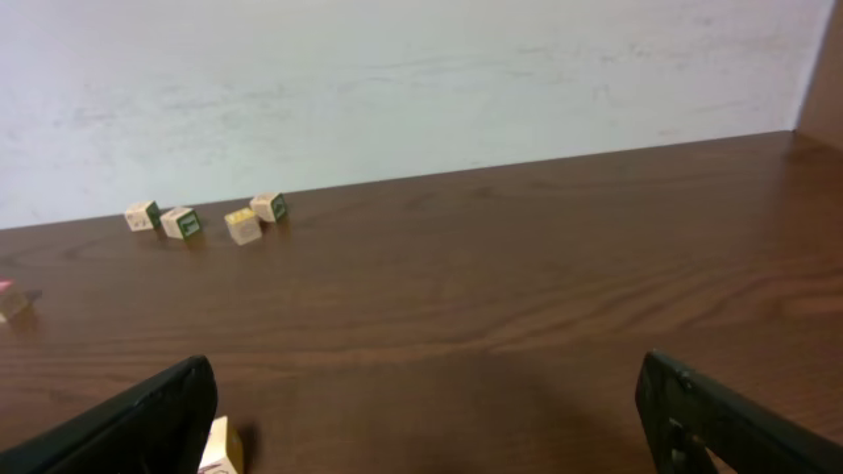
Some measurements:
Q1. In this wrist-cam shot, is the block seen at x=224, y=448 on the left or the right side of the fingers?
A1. left

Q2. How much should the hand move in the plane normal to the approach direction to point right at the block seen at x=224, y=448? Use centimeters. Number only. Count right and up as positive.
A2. (-11.1, -14.0)

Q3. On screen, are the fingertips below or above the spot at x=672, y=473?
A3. above

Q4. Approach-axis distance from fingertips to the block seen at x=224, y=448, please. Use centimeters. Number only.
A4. 9.7

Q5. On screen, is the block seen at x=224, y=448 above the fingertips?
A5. no

